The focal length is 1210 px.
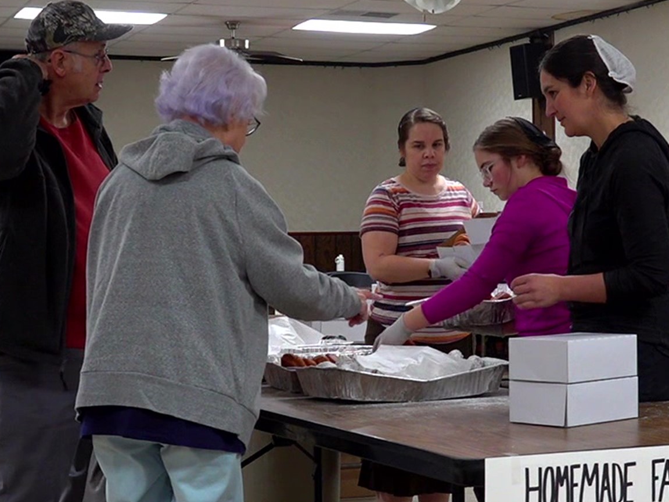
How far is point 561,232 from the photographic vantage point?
9.23ft

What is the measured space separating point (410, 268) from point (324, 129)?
368 inches

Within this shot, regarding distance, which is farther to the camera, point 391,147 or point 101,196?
point 391,147

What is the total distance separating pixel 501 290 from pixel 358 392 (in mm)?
1013

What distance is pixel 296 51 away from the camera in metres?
12.1

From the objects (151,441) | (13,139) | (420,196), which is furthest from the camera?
(420,196)

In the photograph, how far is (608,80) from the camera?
8.11ft

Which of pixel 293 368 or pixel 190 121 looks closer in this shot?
pixel 190 121

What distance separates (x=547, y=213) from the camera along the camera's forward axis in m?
2.80

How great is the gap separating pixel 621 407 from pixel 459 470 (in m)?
0.52

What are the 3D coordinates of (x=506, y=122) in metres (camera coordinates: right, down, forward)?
(0.44, -0.33, 3.12)

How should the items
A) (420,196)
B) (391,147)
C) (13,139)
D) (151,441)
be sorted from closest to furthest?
(151,441)
(13,139)
(420,196)
(391,147)

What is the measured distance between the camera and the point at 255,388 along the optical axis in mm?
2136

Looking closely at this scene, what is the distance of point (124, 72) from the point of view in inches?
481

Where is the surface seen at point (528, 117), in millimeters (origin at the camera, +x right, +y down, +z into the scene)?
(1727, -1185, 10738)

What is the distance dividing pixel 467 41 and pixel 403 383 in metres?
9.33

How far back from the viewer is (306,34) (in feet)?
36.1

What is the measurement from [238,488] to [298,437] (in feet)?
0.82

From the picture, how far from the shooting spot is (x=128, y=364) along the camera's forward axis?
2.05 metres

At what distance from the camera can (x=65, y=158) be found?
2.72m

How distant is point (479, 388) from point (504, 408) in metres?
0.19

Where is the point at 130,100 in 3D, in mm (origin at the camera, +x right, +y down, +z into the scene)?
(-2035, -1507, 12213)

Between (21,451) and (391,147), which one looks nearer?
(21,451)
